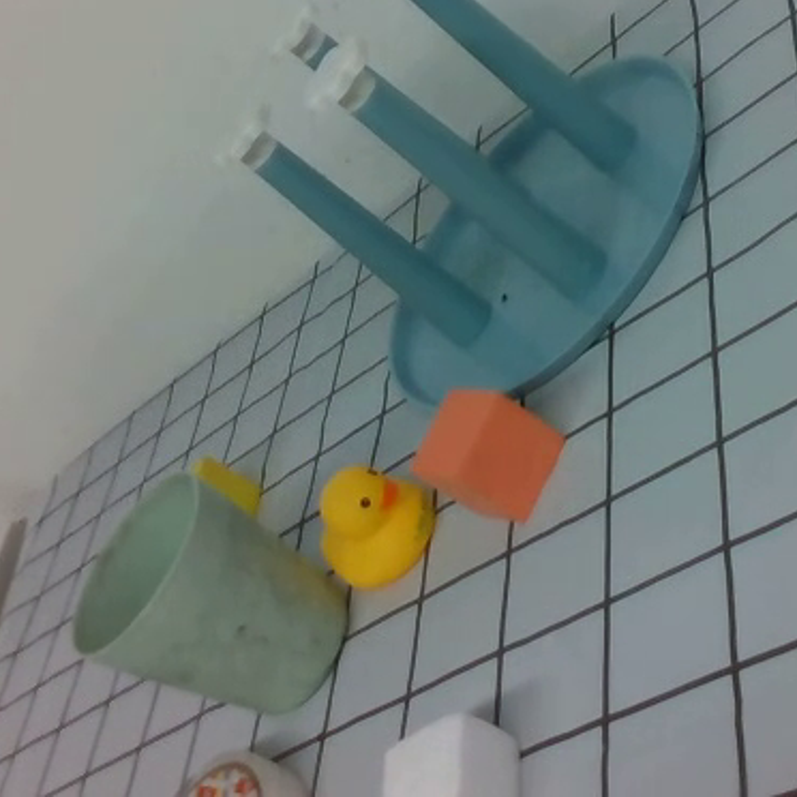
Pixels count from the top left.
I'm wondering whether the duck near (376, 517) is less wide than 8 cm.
yes
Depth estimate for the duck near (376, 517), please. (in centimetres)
44.5 cm
